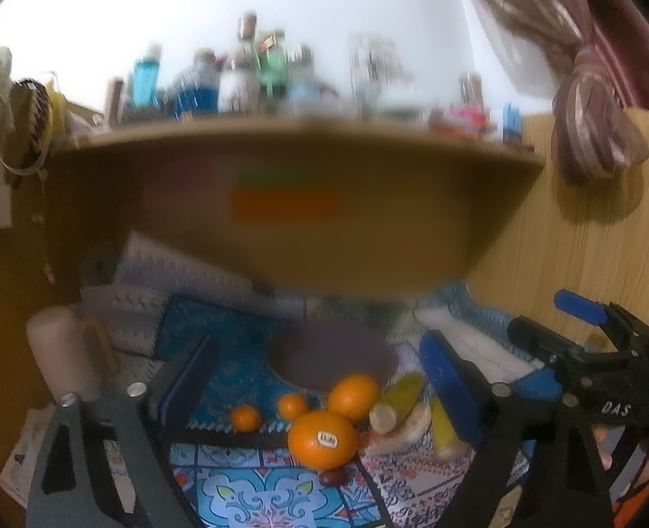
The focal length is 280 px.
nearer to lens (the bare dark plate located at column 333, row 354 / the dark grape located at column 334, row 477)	The dark grape
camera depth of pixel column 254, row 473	0.197 meters
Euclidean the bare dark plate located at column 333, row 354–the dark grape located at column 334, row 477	0.234 meters
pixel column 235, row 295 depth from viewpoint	0.411 meters
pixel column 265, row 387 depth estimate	0.341 meters
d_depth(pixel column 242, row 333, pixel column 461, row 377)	0.343 meters
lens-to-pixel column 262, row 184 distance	0.465 meters
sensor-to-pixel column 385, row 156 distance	0.493 meters
